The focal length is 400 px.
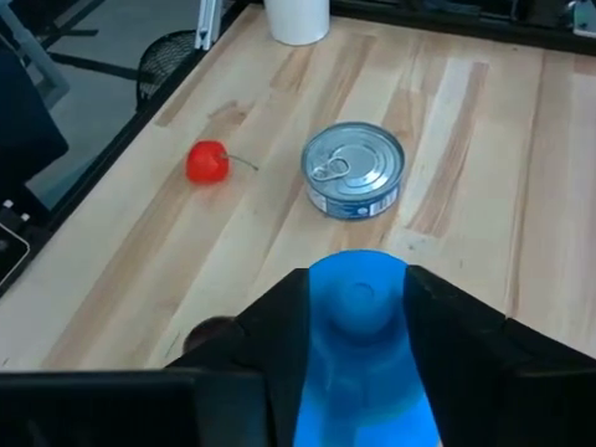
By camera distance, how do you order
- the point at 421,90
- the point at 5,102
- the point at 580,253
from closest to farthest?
1. the point at 580,253
2. the point at 421,90
3. the point at 5,102

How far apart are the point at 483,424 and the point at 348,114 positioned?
371mm

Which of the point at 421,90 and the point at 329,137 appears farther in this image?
the point at 421,90

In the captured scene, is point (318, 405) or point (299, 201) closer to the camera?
point (318, 405)

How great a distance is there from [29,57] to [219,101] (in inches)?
37.24

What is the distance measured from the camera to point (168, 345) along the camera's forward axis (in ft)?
0.978

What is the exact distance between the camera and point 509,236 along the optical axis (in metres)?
0.312

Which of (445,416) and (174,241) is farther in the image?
(174,241)

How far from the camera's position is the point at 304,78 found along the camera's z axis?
0.445m

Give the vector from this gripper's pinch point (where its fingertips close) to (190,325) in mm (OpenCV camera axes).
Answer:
(-97, 58, 196)

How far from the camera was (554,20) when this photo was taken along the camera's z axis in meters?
0.422

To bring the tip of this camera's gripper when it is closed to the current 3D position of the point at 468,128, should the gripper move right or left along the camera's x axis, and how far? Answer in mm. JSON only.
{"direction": "right", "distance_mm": 147}

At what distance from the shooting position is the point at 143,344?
301mm

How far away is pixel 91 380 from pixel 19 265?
0.365m

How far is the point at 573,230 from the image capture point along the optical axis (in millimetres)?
307

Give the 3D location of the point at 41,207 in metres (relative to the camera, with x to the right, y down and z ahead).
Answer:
(-0.228, -0.014, 0.375)

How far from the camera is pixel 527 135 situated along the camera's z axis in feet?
1.200

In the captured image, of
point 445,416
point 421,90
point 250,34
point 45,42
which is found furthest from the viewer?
point 45,42

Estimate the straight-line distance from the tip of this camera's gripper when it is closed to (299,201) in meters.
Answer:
0.249

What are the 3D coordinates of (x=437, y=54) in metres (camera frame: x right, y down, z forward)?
(0.159, -0.193, 0.447)

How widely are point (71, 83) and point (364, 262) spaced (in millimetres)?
2187

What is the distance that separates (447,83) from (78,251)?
38.9 cm

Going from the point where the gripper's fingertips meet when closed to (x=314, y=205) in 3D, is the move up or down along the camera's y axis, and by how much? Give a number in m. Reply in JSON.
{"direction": "up", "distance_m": 0.033}

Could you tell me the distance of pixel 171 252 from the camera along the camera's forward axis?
34.1cm

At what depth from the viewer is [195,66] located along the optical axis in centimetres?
47.8

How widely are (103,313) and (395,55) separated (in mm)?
391

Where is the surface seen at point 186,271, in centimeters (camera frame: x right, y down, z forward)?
(-8.8, 3.8, 32.9)
